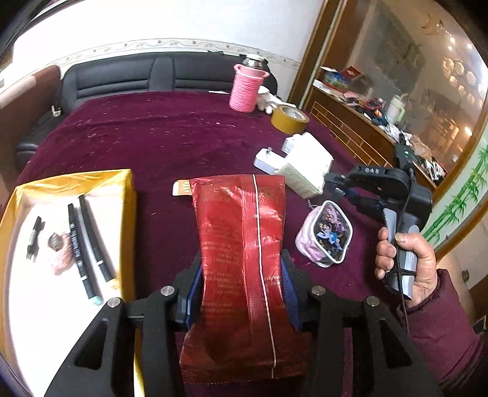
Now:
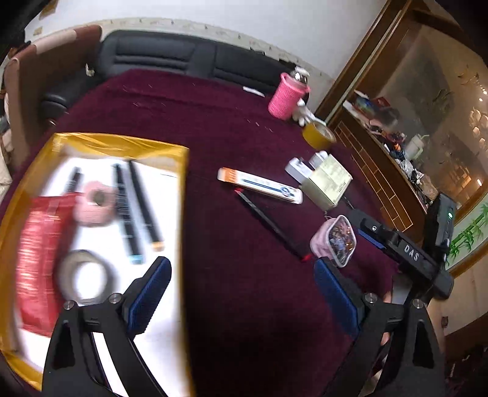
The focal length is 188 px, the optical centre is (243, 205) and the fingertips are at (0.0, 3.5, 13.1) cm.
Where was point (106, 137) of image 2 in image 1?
[57, 179]
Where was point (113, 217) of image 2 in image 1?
[72, 260]
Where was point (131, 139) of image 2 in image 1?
[78, 175]
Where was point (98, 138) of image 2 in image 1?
[50, 182]
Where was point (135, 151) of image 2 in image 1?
[84, 186]
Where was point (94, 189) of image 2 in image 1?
[52, 235]
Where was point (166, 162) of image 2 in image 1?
[111, 189]
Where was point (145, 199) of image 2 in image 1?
[96, 234]
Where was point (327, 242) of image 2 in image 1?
[313, 238]
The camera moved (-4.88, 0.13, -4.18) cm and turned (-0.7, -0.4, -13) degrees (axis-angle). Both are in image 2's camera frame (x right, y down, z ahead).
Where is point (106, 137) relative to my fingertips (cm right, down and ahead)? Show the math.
Same point in image 1: (57, 179)
Lens distortion: too large to triangulate
Depth by eye ~ 20.2 cm
Right of the camera ~ -19.4 cm
Down from the camera ~ -9.7 cm
Offset = (right, down, depth) - fingertips = (-19.4, -9.7, 20.2) - (0.0, 3.5, 13.1) = (-19.4, -13.2, 7.1) cm
Between the fingers? no
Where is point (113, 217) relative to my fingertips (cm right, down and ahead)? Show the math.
Same point in image 1: (72, 260)
Lens distortion: too large to triangulate
Depth by eye ~ 18.5 cm
Right of the camera ~ -15.4 cm
Down from the camera ~ 1.5 cm
Offset = (right, down, depth) - fingertips = (-15.4, 1.5, 18.5) - (0.0, 3.5, 13.1) = (-15.4, -2.0, 5.4) cm
Between the fingers? no
